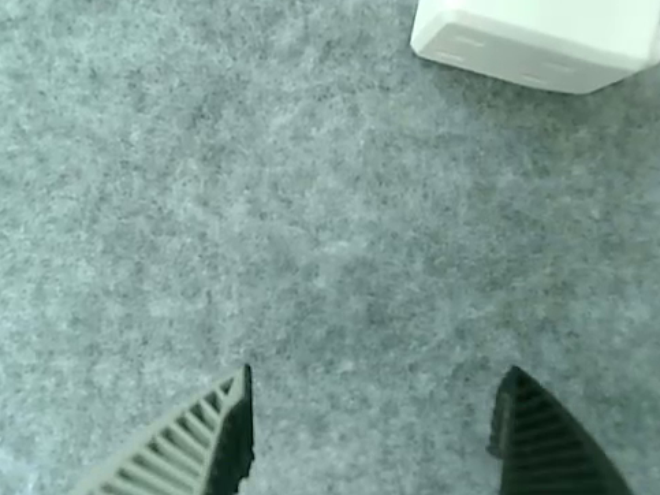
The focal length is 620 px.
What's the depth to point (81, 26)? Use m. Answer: 0.159 m from the camera.
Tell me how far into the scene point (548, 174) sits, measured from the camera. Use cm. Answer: About 16.4 cm.
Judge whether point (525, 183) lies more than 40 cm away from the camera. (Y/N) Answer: N
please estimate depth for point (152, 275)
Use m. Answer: I'd estimate 0.158 m.
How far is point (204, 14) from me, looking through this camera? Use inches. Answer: Point (204, 14) sits about 6.3 in away.
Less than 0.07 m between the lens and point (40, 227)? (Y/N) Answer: N
